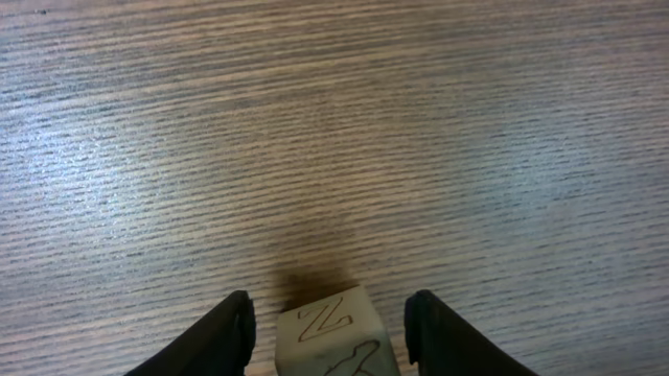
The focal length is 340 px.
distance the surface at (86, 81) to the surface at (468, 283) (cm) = 14
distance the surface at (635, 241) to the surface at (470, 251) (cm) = 7
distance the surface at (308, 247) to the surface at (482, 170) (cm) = 7
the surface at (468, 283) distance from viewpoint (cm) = 12
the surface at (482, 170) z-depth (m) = 0.12
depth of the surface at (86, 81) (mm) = 102
